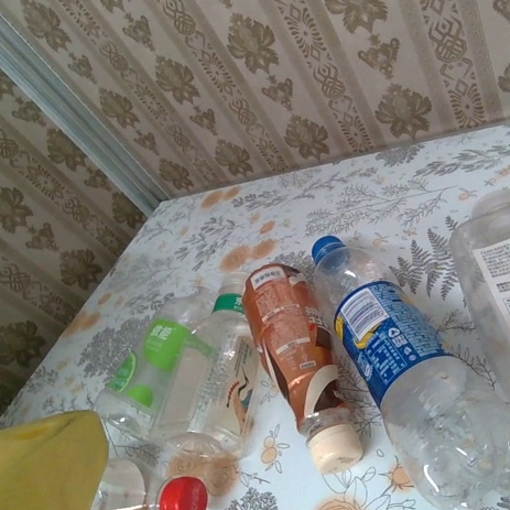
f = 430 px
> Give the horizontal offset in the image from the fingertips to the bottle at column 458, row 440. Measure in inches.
right: 2.8
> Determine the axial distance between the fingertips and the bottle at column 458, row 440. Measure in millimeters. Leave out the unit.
82
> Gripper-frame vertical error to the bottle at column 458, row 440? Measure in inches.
down: 3.7
